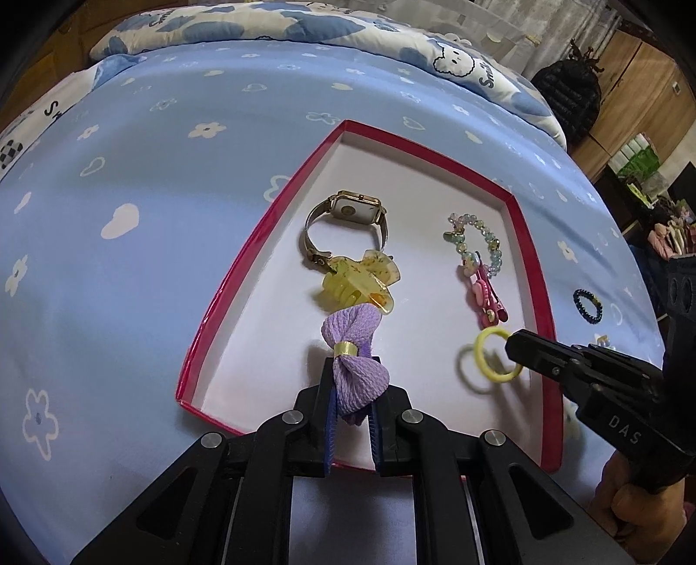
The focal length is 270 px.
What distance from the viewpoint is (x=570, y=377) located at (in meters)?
0.10

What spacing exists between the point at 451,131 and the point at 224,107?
1.148 feet

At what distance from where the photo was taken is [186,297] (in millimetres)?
133

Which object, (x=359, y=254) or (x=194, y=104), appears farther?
(x=194, y=104)

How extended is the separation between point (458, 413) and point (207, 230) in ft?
0.66

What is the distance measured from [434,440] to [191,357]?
0.10m

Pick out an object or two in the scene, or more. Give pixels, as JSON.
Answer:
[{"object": "purple fabric bow hair tie", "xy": [356, 362]}]

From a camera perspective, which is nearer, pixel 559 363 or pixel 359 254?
pixel 559 363

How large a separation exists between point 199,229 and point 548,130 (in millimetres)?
1296

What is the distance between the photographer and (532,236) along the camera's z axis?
0.903 feet

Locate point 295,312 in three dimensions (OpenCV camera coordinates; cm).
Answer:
(-3.2, 0.8, 14.8)

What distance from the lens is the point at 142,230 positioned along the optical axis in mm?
145

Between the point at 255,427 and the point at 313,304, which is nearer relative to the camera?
the point at 255,427

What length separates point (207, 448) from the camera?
62mm

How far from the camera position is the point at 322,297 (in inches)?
6.17

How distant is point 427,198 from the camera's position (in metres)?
0.24

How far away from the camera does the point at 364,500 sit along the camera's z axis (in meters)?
0.10

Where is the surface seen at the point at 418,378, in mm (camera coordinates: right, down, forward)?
(38, 47, 147)
